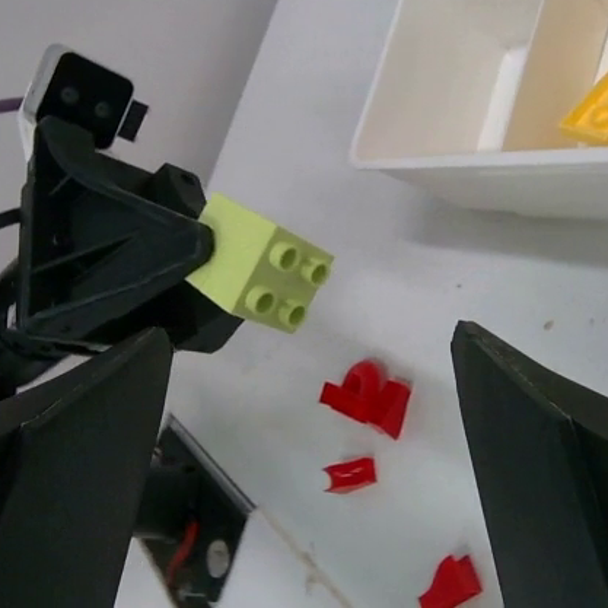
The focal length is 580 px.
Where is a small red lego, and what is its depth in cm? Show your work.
Location: (352, 476)
Edges: (329, 481), (375, 470)
Size in pixels = √((375 - 329)² + (481 - 470)²) = 47 px
Actual size ≈ 3.3 cm
Depth = focal length × actual size / size in pixels = 580 × 3.3 / 47 = 40.7 cm
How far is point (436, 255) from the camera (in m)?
0.396
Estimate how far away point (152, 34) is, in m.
0.745
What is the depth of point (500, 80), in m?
0.394
